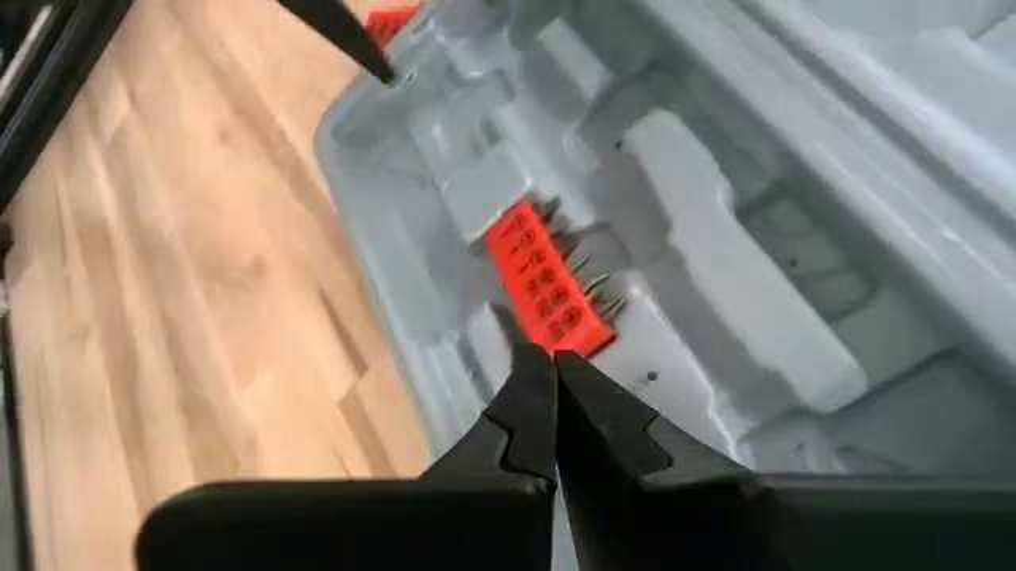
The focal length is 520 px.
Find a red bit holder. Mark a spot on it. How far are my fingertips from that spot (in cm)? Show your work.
Where the fingertips would meet: at (558, 376), depth ≈ 10.9 cm
Red bit holder: at (562, 324), depth ≈ 14.2 cm
Ahead = object depth − fingertip depth = 14.2 − 10.9 = 3.3 cm
Right of the fingertips ≈ 0.5 cm
Down from the fingertips ≈ -0.8 cm
Distance = √(ahead² + right² + down²) = √(3.3² + 0.5² + (-0.8)²) = 3.4 cm
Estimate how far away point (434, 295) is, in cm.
17.7
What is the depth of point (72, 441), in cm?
29.2
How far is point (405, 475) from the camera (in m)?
0.173
